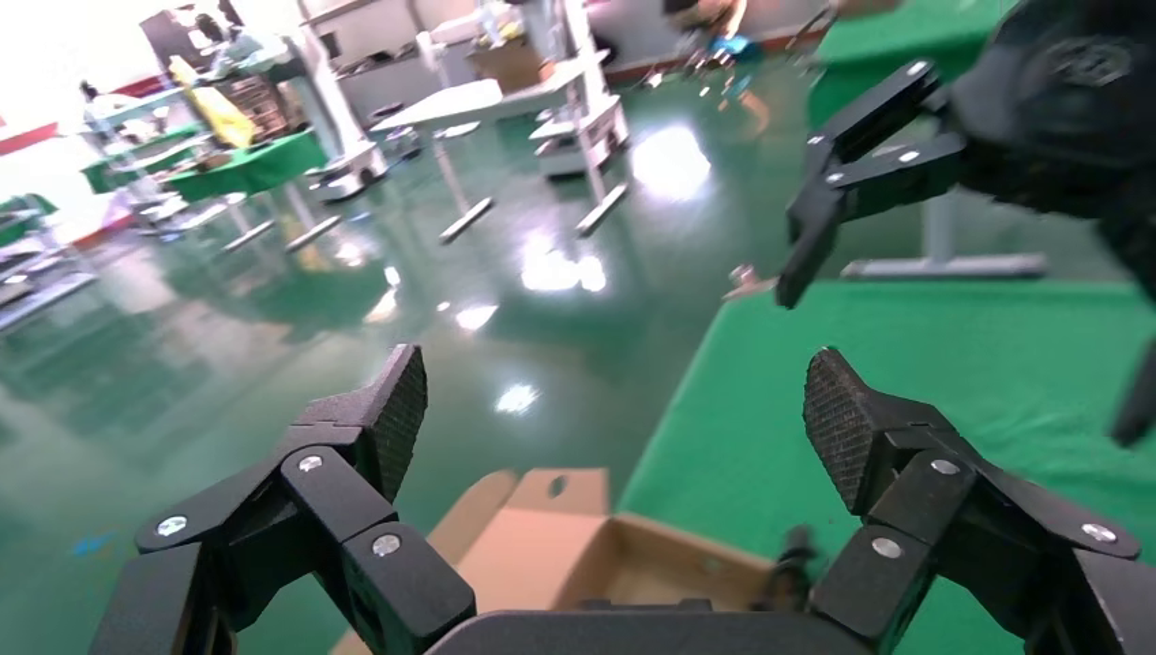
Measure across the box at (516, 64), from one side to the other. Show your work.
Actual span ≈ 32.7 cm
Opposite edges: (479, 75), (541, 58)
Span in pixels = √((541 − 479)² + (75 − 58)²) = 64 px
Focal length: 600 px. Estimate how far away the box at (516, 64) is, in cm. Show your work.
Distance from the camera = focal length × actual span / span in pixels = 600 × 32.7 / 64 = 306.6 cm
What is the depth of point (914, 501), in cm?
9.5
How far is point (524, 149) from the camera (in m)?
4.692
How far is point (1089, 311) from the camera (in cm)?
64.6
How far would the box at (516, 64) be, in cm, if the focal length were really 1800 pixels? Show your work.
Distance from the camera = focal length × actual span / span in pixels = 1800 × 32.7 / 64 = 919.7 cm
